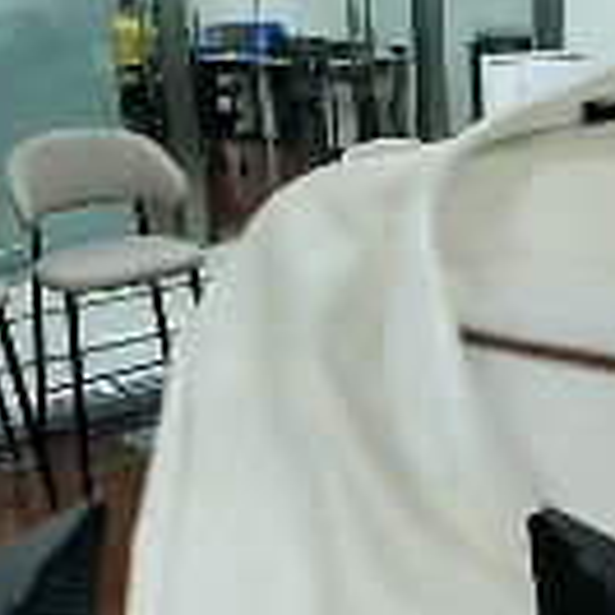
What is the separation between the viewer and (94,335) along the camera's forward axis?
363.3 centimetres

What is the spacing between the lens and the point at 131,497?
2.974 meters

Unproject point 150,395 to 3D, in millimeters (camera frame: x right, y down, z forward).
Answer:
(-495, 277, 3486)

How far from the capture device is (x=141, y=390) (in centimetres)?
349.1

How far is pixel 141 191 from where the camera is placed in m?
3.057

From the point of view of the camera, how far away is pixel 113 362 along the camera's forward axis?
3.586 metres

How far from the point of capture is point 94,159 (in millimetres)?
2983

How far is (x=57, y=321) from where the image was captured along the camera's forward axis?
11.379ft

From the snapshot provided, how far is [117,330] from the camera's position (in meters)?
3.658

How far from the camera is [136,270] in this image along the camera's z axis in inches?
112.22
